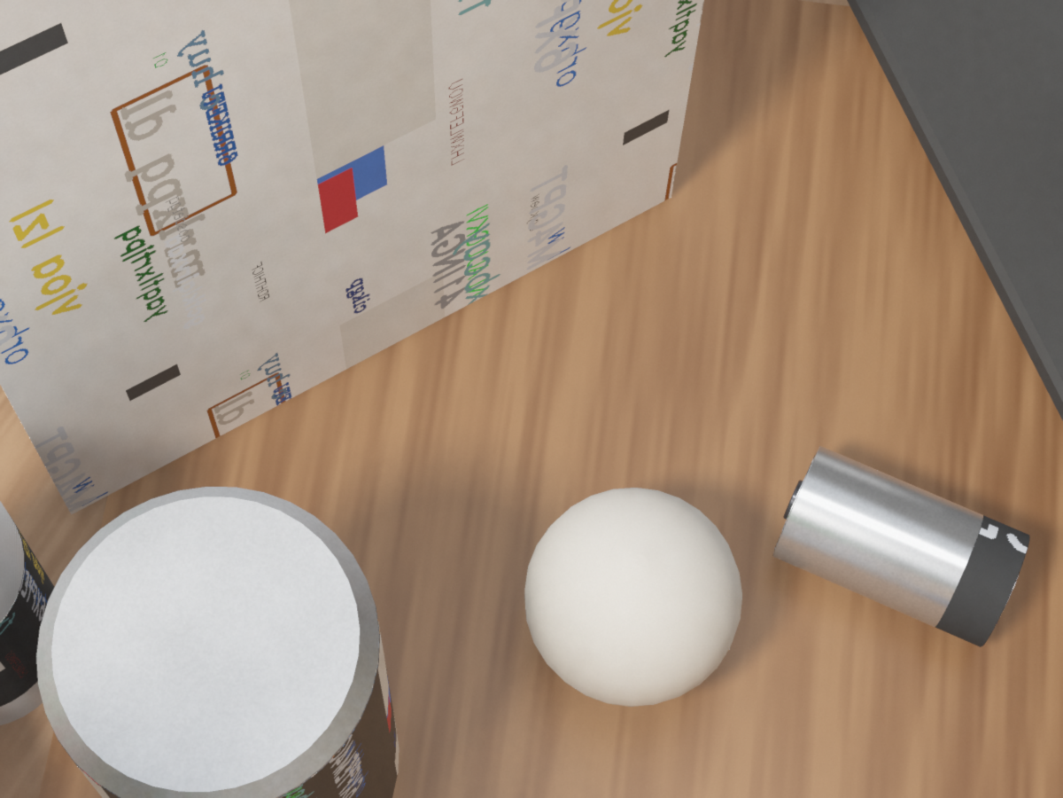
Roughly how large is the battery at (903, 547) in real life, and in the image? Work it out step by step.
True span ≈ 6.2 cm
Endpoints: (791, 499), (1010, 593)
Apparent span = √((1010 - 791)² + (593 - 499)²) = 238 px
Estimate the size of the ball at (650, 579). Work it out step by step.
True span ≈ 5.5 cm
Endpoints: (557, 673), (710, 520)
Apparent span = √((710 - 557)² + (673 - 520)²) = 216 px
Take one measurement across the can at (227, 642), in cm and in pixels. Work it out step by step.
True span ≈ 7.4 cm
Endpoints: (38, 642), (381, 642)
Apparent span = 381 - 38 = 343 px
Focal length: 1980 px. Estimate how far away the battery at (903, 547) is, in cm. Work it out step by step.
Depth = focal length · true span / apparent span = 1980 · 6.2 / 238 = 51.6 cm
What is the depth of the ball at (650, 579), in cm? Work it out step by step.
Depth = focal length · true span / apparent span = 1980 · 5.5 / 216 = 50.4 cm
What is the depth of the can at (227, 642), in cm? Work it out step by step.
Depth = focal length · true span / apparent span = 1980 · 7.4 / 343 = 42.7 cm
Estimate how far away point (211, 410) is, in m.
0.547
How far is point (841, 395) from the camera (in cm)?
57.3
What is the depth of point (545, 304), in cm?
58.3
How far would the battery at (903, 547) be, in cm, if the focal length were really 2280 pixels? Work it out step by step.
Depth = focal length · true span / apparent span = 2280 · 6.2 / 238 = 59.4 cm
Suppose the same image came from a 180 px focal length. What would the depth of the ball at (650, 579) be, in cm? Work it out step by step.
Depth = focal length · true span / apparent span = 180 · 5.5 / 216 = 4.6 cm
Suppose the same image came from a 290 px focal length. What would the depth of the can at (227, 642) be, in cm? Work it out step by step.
Depth = focal length · true span / apparent span = 290 · 7.4 / 343 = 6.3 cm
